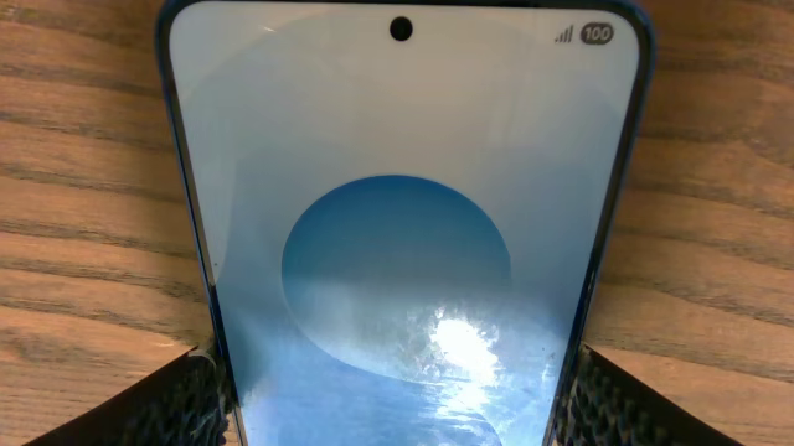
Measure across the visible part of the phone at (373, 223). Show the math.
True span ≈ 7.5 cm
Opposite edges: (194, 223), (609, 223)
Apparent span = 609 − 194 = 415 px
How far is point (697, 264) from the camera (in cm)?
8.5
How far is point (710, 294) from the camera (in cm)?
8.8
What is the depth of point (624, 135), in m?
0.06
